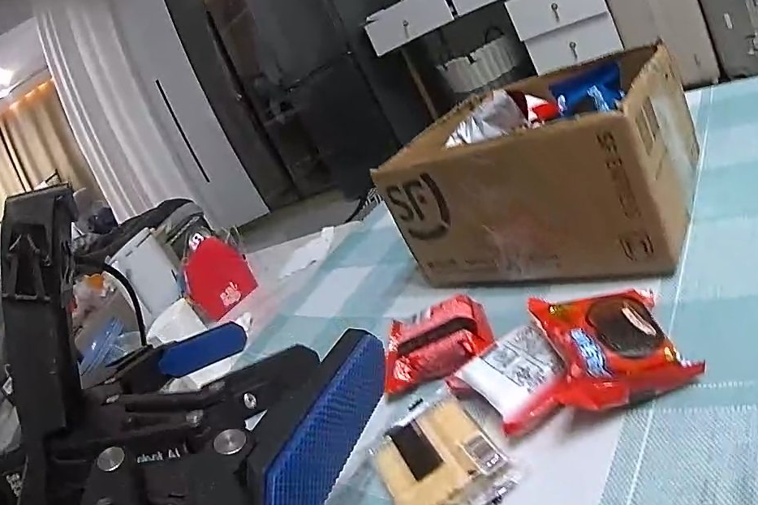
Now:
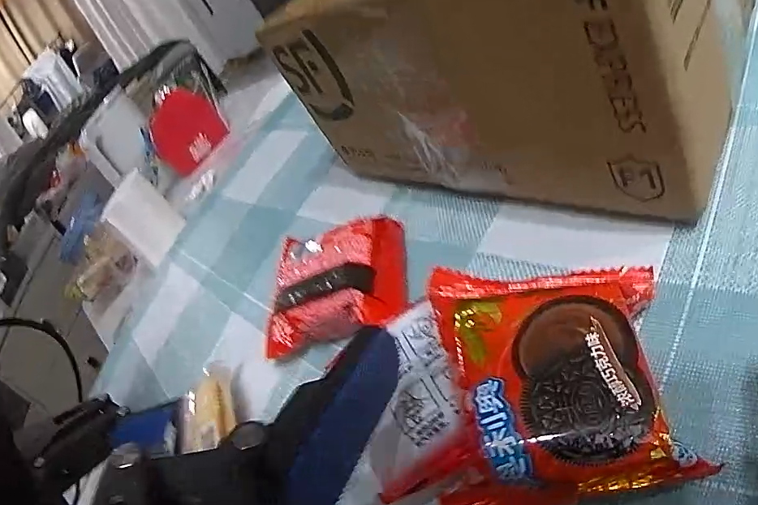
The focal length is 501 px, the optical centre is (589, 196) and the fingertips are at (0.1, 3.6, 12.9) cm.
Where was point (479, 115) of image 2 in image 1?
[543, 221]
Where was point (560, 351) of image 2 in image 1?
[612, 318]
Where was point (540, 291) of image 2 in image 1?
[595, 297]
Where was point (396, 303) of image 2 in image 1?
[489, 341]
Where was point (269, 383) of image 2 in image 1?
[384, 417]
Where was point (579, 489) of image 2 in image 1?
[630, 377]
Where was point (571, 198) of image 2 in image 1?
[599, 270]
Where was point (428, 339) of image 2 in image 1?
[526, 341]
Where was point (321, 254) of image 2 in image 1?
[433, 317]
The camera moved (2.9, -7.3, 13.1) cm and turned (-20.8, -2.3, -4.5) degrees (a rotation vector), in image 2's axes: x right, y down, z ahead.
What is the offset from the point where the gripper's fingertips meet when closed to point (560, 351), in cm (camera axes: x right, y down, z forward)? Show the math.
Same point in image 1: (612, 318)
Lens distortion: small
Corrected for the turn = (612, 318) rotated by (20.8, 2.3, 4.5) degrees = (629, 136)
Shift in y = 136 - 351 = -215 px
Pixels from centre = 136 - 196 = -60 px
Depth = (focal length * move down - pixels from centre * move ahead) / shift = (501 * (-7.3) - (-60) * 13.1) / (-215) = (-3657.3 - (-786)) / (-215) = -2871.3 / (-215) = 13.4 cm
Right of the camera ~ -0.8 cm
Down from the camera ~ 4.3 cm
From the fingertips = (right, down, depth) - fingertips = (-0.8, 4.3, 13.4) - (0.1, 3.6, 12.9) = (-0.9, 0.7, 0.5) cm
Would the fingertips close on that exact spot? yes
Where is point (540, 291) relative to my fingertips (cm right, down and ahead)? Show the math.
Same point in image 1: (595, 297)
Lens distortion: small
Corrected for the turn = (595, 297) rotated by (20.8, 2.3, 4.5) degrees = (615, 114)
Shift in y = 114 - 291 = -177 px
Pixels from centre = 114 - 196 = -82 px
Depth = (focal length * move down - pixels from centre * move ahead) / shift = (501 * (-7.3) - (-82) * 13.1) / (-177) = (-3657.3 - (-1074.2)) / (-177) = -2583.1 / (-177) = 14.6 cm
Right of the camera = (x - centre x) * depth / focal length = (540 - 589) * 14.6 / 501 = -1.4 cm
Down from the camera = (y - centre y) * depth / focal length = (291 - 196) * 14.6 / 501 = 2.8 cm
From the fingertips = (right, down, depth) - fingertips = (-1.4, 2.8, 14.6) - (0.1, 3.6, 12.9) = (-1.5, -0.8, 1.7) cm
Would the fingertips close on that exact spot? no
